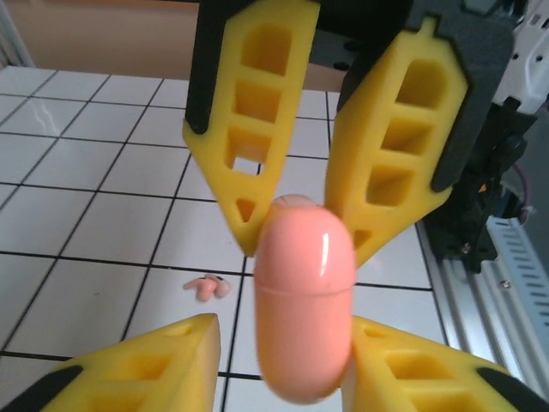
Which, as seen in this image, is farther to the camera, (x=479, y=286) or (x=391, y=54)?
(x=479, y=286)

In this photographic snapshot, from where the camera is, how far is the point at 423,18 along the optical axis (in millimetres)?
73

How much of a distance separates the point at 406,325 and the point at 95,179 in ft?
1.34

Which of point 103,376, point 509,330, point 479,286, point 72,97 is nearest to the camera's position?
point 103,376

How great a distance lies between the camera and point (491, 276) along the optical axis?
367 mm

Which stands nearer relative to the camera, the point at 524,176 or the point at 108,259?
the point at 108,259

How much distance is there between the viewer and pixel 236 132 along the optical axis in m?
0.08

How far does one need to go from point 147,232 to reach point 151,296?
0.273ft

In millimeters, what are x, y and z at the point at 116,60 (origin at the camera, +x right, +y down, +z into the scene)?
(-313, -295, 673)

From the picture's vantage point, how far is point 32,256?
14.26 inches

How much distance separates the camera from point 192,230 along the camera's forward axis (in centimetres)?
39.3

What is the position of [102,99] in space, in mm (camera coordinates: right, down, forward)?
(-288, -182, 569)

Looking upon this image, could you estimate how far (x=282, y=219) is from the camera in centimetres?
7.2

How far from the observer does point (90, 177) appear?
1.460 ft

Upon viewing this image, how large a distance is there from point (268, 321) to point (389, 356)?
25mm

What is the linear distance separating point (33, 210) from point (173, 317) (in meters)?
0.23

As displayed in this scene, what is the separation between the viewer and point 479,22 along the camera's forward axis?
7.4 centimetres
